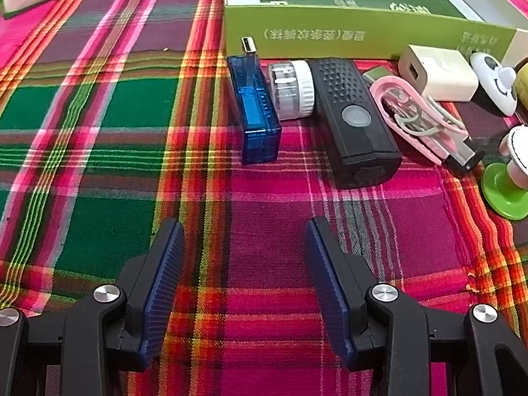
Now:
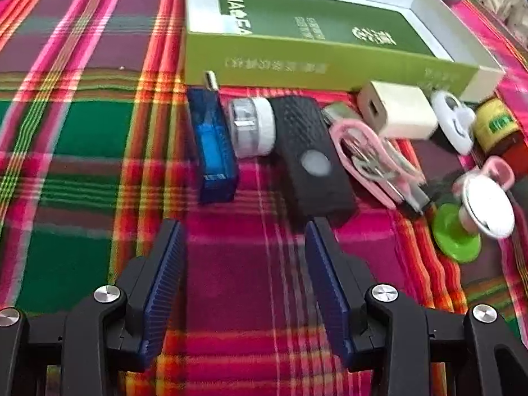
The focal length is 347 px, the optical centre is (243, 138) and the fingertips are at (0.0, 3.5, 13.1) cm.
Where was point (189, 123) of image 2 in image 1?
[232, 92]
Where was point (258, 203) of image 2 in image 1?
[301, 161]
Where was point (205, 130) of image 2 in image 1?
[247, 92]
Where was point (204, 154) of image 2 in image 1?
[245, 115]
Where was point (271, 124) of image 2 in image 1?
[310, 86]
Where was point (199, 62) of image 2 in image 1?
[238, 33]
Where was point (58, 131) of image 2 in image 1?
[104, 107]
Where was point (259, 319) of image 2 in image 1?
[302, 276]
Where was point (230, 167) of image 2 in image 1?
[272, 125]
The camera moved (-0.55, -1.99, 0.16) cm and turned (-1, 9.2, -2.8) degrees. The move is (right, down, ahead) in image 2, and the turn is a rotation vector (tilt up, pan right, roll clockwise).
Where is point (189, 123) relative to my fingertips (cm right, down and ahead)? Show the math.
Match in image 1: (232, 92)
Lens distortion: small
Without the rotation = (232, 92) rotated by (1, -9.2, 2.8) degrees = (178, 83)
Disparity in y = 83 - 123 = -40 px
Pixels from centre = 83 - 138 = -55 px
Depth = (focal length * move down - pixels from centre * move ahead) / disparity = (347 * (-1.99) - (-55) * 0.16) / (-40) = (-690.53 - (-8.8)) / (-40) = -681.73 / (-40) = 17.0 cm
Right of the camera = (x - centre x) * depth / focal length = (189 - 243) * 17.0 / 347 = -2.6 cm
Down from the camera = (y - centre y) * depth / focal length = (123 - 138) * 17.0 / 347 = -0.7 cm
From the fingertips = (right, down, depth) - fingertips = (-2.6, -0.7, 17.0) - (0.0, 3.5, 13.1) = (-2.6, -4.2, 3.9) cm
Between the fingers? no
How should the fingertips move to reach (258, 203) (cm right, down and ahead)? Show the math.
Match in image 1: (301, 161)
Lens distortion: small
Without the rotation = (301, 161) rotated by (1, -9.2, 2.8) degrees = (244, 156)
Disparity in y = 156 - 203 = -47 px
Pixels from centre = 156 - 138 = 18 px
Depth = (focal length * move down - pixels from centre * move ahead) / disparity = (347 * (-1.99) - 18 * 0.16) / (-47) = (-690.53 - 2.88) / (-47) = -693.41 / (-47) = 14.8 cm
Right of the camera = (x - centre x) * depth / focal length = (258 - 243) * 14.8 / 347 = 0.6 cm
Down from the camera = (y - centre y) * depth / focal length = (203 - 138) * 14.8 / 347 = 2.8 cm
From the fingertips = (right, down, depth) - fingertips = (0.6, 2.8, 14.8) - (0.0, 3.5, 13.1) = (0.6, -0.7, 1.7) cm
Between the fingers? no
